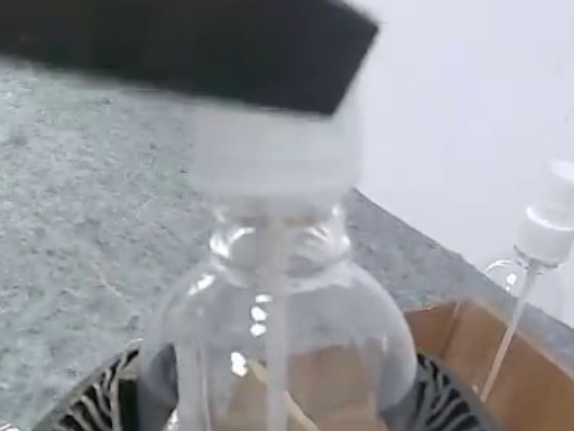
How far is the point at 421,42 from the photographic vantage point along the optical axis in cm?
57.8

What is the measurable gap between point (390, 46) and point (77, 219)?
0.992 feet

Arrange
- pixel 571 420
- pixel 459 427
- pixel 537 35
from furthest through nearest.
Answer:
pixel 537 35 > pixel 571 420 > pixel 459 427

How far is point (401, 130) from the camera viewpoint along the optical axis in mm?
611

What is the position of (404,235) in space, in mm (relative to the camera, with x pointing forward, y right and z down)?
(603, 102, 17)

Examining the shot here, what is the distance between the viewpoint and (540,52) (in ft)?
1.69

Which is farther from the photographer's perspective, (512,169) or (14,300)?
(512,169)

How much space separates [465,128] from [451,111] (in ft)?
0.06

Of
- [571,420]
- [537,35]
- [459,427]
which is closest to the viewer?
[459,427]

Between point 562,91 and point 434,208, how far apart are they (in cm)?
14.8

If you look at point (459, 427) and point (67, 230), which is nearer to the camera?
point (459, 427)

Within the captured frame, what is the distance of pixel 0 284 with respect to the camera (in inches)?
14.96

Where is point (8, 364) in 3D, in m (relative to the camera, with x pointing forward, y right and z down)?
(0.333, -0.130, 0.070)

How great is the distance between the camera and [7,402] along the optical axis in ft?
1.03

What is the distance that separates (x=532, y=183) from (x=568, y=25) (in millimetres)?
120

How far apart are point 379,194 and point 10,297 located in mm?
356

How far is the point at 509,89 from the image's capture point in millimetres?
539

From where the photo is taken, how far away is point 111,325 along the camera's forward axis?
1.250ft

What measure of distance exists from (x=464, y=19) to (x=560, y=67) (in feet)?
0.28

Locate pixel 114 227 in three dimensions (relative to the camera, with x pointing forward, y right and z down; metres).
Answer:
(0.466, -0.113, 0.008)

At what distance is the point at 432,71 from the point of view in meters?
0.58

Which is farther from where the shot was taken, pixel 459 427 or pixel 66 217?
pixel 66 217

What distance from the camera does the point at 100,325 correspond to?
0.38m
